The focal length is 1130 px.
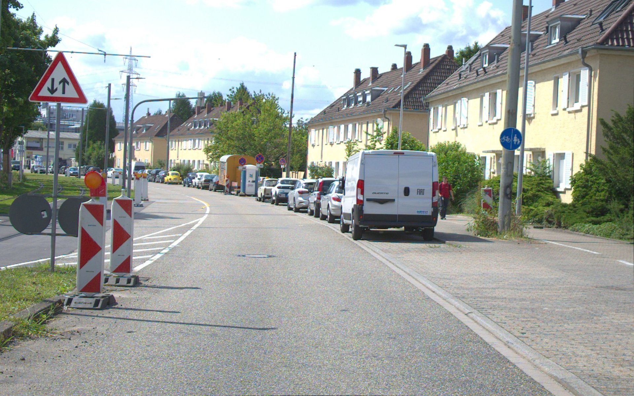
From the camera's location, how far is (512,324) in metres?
12.1

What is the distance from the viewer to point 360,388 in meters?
8.25

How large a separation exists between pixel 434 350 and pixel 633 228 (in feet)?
71.2

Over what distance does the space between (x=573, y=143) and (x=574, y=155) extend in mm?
435

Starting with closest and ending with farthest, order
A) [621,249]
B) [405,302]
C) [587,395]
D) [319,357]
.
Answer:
[587,395] < [319,357] < [405,302] < [621,249]

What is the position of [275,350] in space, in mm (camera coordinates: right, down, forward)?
(-350, 1372, 9955)

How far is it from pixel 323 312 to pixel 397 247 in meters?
12.9

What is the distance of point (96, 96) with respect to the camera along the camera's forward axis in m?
16.4

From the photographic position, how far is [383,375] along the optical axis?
8858 millimetres

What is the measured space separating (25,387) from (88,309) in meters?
4.51

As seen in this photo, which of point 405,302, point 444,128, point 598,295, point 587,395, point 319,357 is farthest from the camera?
point 444,128

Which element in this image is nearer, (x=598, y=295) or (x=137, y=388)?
(x=137, y=388)

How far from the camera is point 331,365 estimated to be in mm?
9153

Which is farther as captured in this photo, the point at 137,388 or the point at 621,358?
the point at 621,358

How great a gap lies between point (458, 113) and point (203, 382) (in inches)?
2108

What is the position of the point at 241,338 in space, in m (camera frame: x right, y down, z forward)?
(-0.69, 1.35, 10.63)

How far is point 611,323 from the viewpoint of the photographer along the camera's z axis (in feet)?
41.1

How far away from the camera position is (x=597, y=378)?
8.74 m

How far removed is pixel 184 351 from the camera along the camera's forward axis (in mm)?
9972

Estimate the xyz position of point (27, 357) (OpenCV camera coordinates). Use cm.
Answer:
(-238, 134, 935)

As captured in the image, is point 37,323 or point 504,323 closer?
point 37,323

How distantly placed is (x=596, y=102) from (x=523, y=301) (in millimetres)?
26004

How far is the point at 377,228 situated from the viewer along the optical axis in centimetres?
2809
